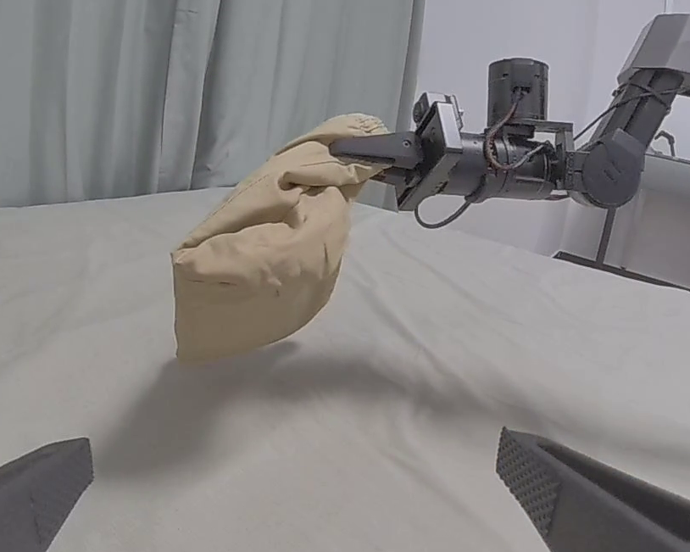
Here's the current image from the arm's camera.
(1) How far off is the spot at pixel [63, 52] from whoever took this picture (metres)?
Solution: 0.867 metres
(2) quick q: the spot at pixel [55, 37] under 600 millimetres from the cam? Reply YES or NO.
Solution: NO
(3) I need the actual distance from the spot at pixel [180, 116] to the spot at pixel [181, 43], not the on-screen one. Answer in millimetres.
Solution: 221 millimetres
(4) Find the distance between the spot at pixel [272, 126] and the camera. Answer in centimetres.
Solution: 152.1 centimetres
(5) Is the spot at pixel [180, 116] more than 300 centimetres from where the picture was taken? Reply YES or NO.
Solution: NO
